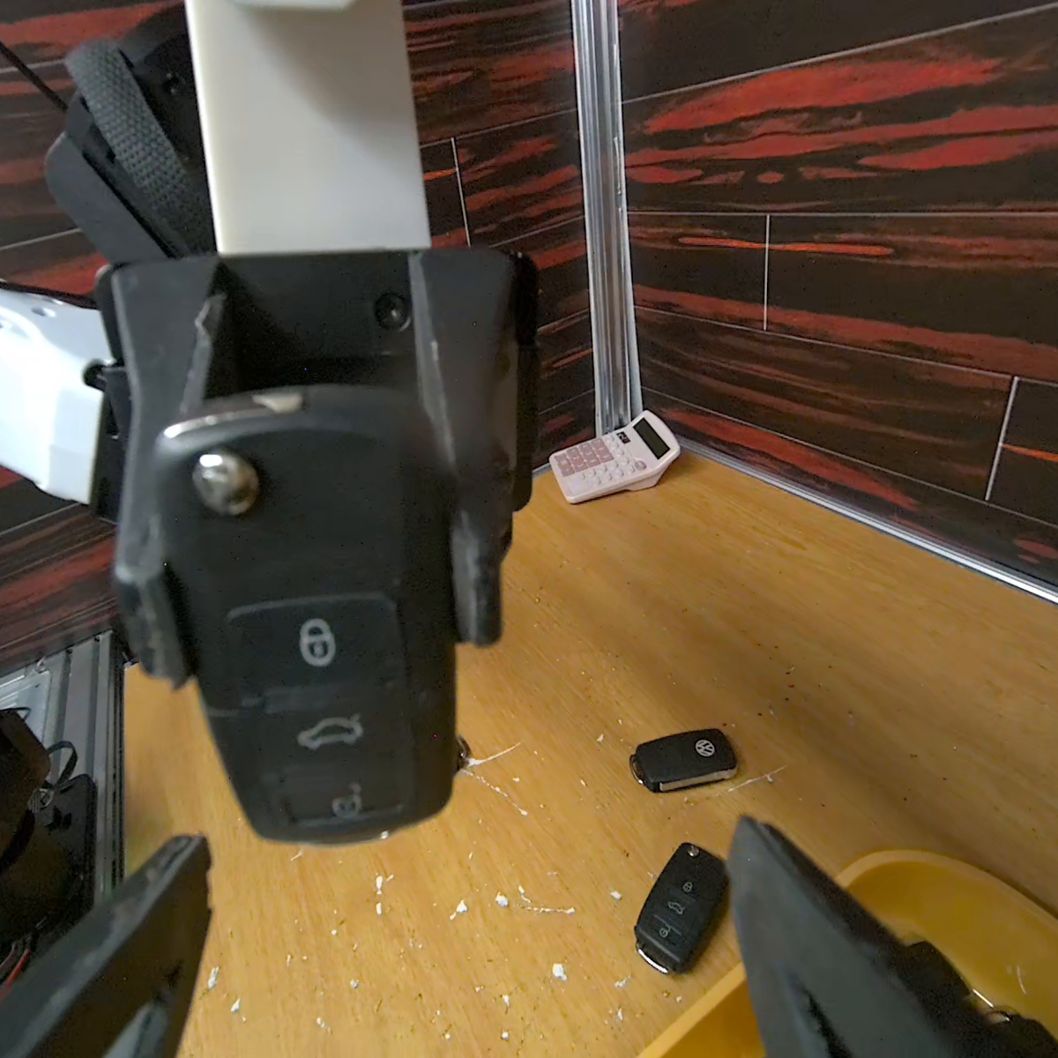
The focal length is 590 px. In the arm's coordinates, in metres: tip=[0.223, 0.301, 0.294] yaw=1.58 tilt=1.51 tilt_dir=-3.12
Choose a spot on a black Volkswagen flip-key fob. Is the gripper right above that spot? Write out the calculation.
Black Volkswagen flip-key fob: at (324, 697)
Where the gripper would land: (460, 861)
Error right in the picture ≈ -0.011 m
Error up in the picture ≈ -0.002 m
Picture right, in the arm's axes = (cos(yaw), sin(yaw)) = (cos(1.58), sin(1.58)) = (-0.009, 1.000)
Picture up, in the arm's axes = (-sin(yaw), cos(yaw)) = (-1.000, -0.009)
Move = error right * picture right + error up * picture up = -0.011 * (-0.009, 1.000) + (-0.002) * (-1.000, -0.009) = (0.002, -0.011) m
New position = tip + move = (0.223, 0.301) + (0.002, -0.011) = (0.225, 0.290) m
Length of the move = sqrt(0.002^2 + (-0.011)^2) = 0.011 m
Lined up (within 0.02 m)? 0.011 < 0.02, so yes
